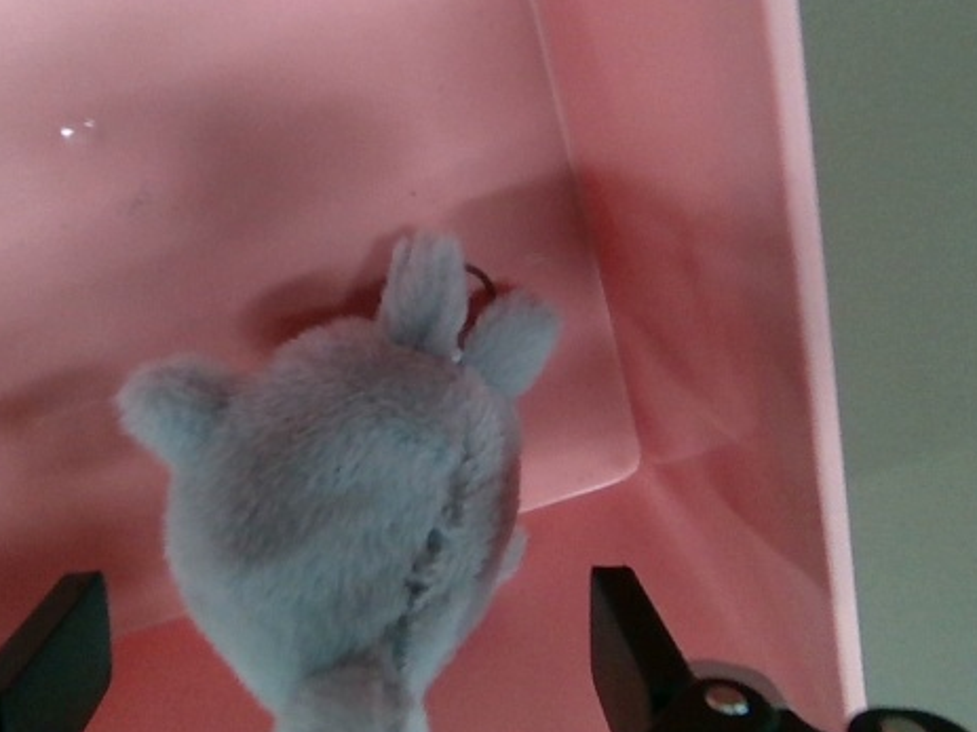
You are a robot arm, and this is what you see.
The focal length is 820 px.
To put the small pale grey plush toy at x=340, y=536 where the pink bin at x=106, y=66 is, should it go right or left in the photo?
1) left
2) right
1) left
Which way does the small pale grey plush toy at x=340, y=536 have to go in the picture to reach the pink bin at x=106, y=66? Up or down?
1) down
2) up
2) up
